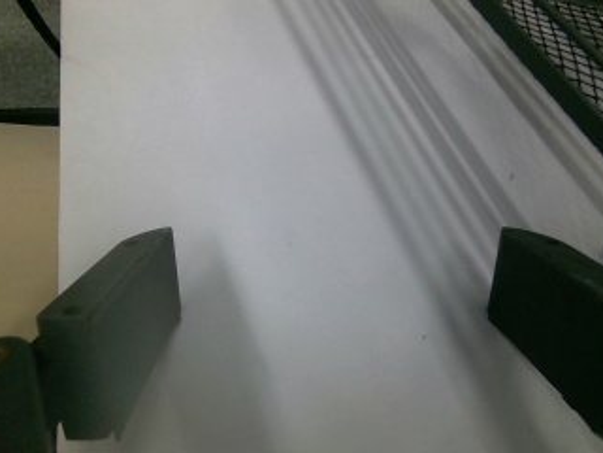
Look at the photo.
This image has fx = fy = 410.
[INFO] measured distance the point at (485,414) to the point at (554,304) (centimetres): 3.5
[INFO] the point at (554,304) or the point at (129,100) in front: point at (554,304)
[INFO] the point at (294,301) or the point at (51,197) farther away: point at (51,197)
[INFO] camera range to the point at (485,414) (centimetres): 9.1
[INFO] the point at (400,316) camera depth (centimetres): 10.2
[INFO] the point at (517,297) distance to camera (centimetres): 8.0
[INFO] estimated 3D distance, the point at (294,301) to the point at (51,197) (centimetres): 16.5
